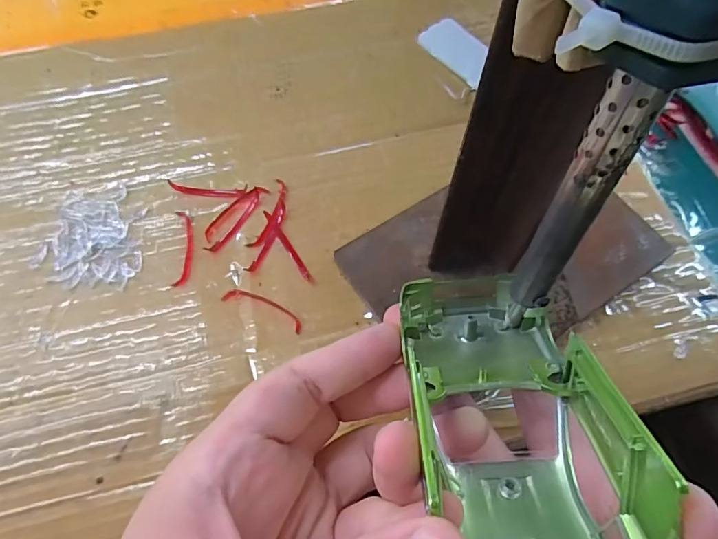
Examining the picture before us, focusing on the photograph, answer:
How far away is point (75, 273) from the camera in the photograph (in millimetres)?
245

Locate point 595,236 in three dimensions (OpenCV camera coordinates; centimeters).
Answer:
(12.5, -1.8, 24.4)

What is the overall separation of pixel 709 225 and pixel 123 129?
13.92 inches

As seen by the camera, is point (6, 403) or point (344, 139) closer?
point (6, 403)

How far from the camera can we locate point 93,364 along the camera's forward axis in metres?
0.23

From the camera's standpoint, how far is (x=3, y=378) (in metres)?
0.22

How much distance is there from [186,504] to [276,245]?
6.12 inches

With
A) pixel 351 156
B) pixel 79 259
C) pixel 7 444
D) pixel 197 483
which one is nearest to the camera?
pixel 197 483

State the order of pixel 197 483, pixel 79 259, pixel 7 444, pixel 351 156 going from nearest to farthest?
1. pixel 197 483
2. pixel 7 444
3. pixel 79 259
4. pixel 351 156

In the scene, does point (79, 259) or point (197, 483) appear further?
point (79, 259)

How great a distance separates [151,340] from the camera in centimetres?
23.4

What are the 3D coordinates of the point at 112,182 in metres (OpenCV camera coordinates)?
(-0.145, -0.051, 0.270)

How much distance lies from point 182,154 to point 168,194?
3.2cm

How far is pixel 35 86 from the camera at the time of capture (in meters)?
0.30

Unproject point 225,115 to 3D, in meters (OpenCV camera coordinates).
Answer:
(-0.086, -0.099, 0.295)

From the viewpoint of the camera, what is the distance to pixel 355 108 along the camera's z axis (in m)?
0.29

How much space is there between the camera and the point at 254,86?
305 mm

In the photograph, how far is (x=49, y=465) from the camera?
208 millimetres

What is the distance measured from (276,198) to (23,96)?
0.613 ft

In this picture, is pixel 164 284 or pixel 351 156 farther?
pixel 351 156

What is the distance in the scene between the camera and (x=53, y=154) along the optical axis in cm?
28.0

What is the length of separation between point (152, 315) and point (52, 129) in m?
0.15

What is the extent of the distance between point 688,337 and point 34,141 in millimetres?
387
